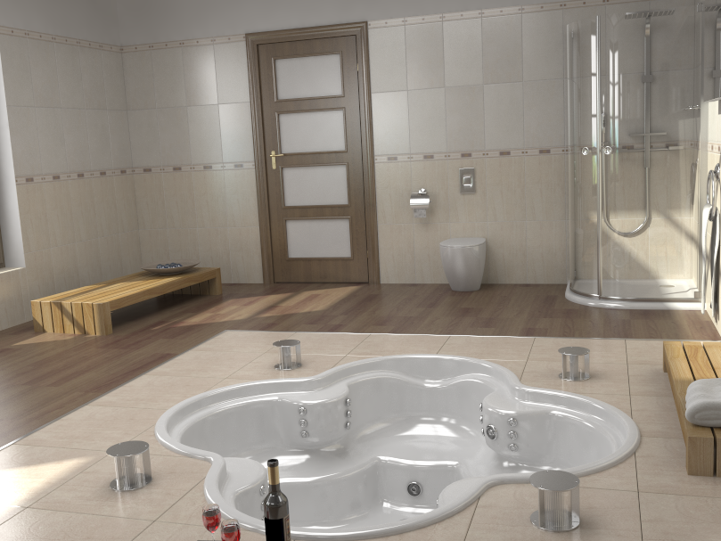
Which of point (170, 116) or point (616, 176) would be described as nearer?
point (616, 176)

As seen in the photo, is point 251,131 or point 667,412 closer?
point 667,412

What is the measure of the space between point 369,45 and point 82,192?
8.63 ft

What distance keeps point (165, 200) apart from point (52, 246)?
126cm

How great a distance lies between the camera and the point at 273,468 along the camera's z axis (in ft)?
7.18

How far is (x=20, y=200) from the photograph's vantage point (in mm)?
5785

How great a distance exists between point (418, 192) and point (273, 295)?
144 centimetres

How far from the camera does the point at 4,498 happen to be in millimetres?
2803

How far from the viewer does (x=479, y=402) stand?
407cm

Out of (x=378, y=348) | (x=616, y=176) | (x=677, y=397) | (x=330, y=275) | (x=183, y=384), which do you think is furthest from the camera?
(x=330, y=275)

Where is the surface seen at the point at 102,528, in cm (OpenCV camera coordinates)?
(-83, 83, 254)

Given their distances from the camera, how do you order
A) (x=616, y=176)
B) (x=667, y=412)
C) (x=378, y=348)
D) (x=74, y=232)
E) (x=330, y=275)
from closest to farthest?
(x=667, y=412) < (x=378, y=348) < (x=616, y=176) < (x=74, y=232) < (x=330, y=275)

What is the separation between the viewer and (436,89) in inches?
246

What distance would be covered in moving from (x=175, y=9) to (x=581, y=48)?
139 inches

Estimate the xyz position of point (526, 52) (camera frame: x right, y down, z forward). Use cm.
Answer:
(126, -166, 599)

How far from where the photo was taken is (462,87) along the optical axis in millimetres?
6174

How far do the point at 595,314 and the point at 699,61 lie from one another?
5.54ft

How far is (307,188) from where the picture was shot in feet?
22.1

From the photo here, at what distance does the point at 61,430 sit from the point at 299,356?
4.27 feet

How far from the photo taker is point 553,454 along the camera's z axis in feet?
11.7

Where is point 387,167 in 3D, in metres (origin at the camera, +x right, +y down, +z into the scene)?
(0.22, -0.85, 6.46)

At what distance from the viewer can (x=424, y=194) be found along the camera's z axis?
639 centimetres

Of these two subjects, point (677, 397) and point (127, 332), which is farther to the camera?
point (127, 332)
